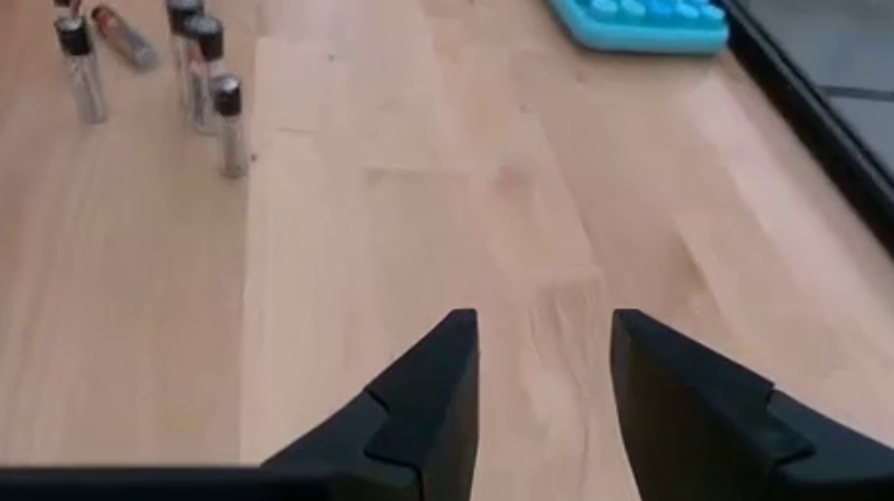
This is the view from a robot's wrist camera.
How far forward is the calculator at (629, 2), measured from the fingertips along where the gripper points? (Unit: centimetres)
around 31.0 centimeters
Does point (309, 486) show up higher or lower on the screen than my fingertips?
lower
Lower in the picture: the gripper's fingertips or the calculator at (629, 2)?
the gripper's fingertips
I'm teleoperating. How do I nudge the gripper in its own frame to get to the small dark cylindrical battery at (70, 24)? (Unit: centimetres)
left by 16.4 centimeters, up by 4.2 centimeters and forward by 15.1 centimeters
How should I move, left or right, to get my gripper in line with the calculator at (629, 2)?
right
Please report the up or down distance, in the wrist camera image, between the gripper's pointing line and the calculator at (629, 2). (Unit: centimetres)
up by 4.5 centimeters
